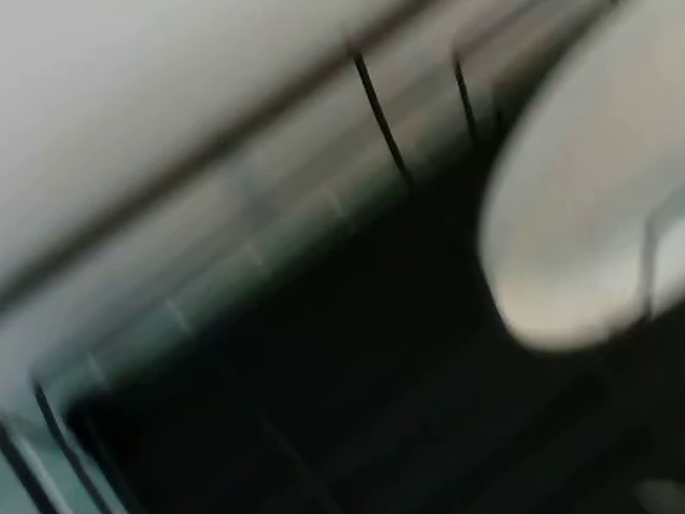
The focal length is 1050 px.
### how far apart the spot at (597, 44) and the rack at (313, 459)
0.216 metres or so.

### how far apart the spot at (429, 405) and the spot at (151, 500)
0.131 metres or so.

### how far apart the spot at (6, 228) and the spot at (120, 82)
0.070 metres or so.

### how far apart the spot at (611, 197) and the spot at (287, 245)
0.159 metres or so.

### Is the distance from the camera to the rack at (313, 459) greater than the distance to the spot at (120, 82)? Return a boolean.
True

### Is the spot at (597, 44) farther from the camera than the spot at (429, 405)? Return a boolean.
False

